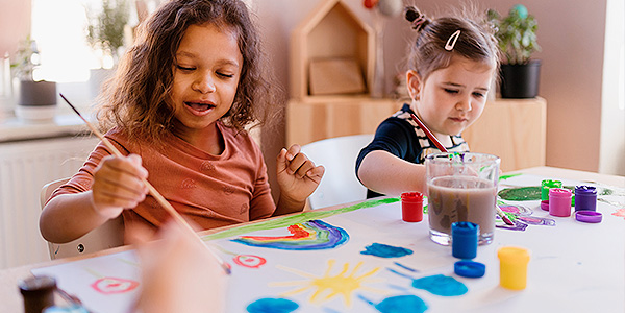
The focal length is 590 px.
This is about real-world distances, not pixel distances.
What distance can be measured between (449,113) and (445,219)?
0.50 m

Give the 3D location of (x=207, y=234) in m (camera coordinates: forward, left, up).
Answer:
(0.85, 0.15, -0.11)

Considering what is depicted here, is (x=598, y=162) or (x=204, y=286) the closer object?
(x=204, y=286)

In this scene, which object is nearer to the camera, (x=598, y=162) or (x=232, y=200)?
(x=232, y=200)

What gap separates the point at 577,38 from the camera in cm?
207

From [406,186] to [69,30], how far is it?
1.61m

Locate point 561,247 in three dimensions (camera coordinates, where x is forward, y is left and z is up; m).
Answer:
(0.79, -0.33, -0.12)

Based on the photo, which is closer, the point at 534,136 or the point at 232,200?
the point at 232,200

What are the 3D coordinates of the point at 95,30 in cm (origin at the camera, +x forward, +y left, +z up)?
(215, 79, 46)

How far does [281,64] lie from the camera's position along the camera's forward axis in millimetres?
2398

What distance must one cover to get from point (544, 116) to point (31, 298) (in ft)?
6.26

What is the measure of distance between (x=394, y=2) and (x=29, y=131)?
1389 mm

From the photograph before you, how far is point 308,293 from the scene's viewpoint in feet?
2.06

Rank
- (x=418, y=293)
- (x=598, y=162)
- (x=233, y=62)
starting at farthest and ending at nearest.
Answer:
1. (x=598, y=162)
2. (x=233, y=62)
3. (x=418, y=293)

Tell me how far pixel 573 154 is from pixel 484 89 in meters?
1.07

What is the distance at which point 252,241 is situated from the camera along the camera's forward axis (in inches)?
31.9

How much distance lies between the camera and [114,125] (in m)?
1.22

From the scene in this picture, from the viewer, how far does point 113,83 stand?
4.09 feet

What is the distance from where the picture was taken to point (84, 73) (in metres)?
2.23

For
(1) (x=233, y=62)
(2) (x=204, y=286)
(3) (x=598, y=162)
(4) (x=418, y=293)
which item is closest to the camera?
(2) (x=204, y=286)

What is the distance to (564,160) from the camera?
2.18m

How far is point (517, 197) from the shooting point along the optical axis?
108cm

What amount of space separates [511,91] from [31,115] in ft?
5.48
